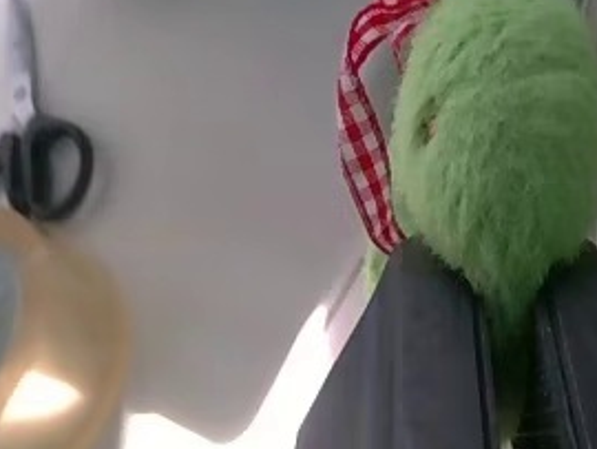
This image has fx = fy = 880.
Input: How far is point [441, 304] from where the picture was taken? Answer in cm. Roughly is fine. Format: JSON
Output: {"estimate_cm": 7}
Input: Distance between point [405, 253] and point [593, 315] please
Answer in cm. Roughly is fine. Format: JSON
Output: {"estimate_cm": 2}
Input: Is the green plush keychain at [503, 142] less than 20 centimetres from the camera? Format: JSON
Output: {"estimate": true}
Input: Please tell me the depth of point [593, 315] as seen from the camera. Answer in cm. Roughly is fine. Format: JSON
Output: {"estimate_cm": 7}
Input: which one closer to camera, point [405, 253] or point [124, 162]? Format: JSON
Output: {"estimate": "point [405, 253]"}
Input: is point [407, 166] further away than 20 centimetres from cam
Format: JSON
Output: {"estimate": false}
